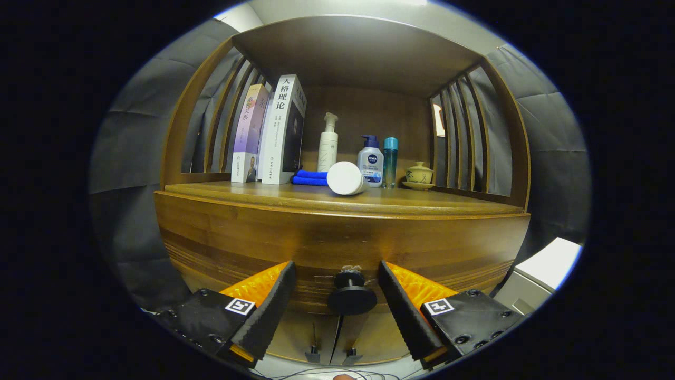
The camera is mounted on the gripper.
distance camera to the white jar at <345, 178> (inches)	7.1
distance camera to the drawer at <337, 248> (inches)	5.4
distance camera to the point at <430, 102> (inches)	17.7
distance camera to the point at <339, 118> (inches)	18.6
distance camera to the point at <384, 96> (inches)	18.4
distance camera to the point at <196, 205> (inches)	5.1
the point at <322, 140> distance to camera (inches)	15.0
